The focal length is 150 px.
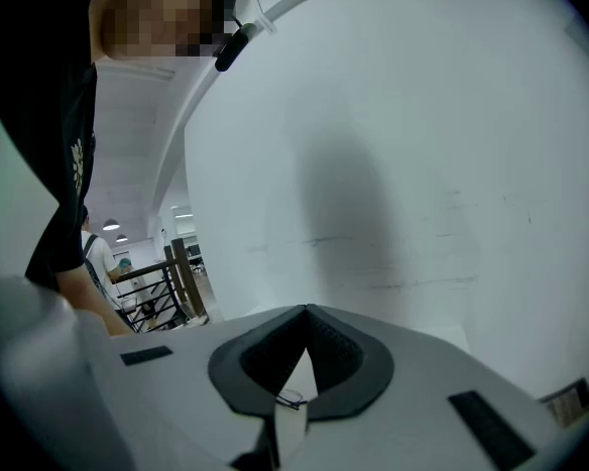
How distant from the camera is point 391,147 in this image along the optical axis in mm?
278

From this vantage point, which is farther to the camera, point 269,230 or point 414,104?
point 269,230

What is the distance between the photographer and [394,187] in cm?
29.6

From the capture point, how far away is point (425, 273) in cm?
28.4

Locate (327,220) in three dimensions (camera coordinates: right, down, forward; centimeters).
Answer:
(9.2, -4.2, 41.7)

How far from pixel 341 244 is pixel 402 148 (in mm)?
285

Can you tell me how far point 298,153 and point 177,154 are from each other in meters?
1.68

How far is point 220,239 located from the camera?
807 mm

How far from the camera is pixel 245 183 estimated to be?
0.59 m

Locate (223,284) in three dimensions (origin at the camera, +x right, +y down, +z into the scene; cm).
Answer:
(-45.7, 31.7, 91.9)

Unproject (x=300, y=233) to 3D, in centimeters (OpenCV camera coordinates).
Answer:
(1.7, -0.6, 48.3)

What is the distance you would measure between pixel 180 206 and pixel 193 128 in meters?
3.93

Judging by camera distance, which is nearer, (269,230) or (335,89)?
(335,89)

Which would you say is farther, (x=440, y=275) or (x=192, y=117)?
(x=192, y=117)

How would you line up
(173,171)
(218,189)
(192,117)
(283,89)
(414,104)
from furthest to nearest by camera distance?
(173,171) > (192,117) > (218,189) > (283,89) > (414,104)

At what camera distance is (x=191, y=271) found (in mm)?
1895

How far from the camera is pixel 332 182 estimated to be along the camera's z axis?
38.5cm

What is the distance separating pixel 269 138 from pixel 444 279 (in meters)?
0.66

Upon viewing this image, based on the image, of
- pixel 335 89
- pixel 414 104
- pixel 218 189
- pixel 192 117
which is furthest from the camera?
pixel 192 117

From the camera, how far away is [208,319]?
6.239ft

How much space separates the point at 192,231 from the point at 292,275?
474.8cm

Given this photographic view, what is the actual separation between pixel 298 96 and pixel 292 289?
66.9 cm

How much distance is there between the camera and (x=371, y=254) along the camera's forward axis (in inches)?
14.10
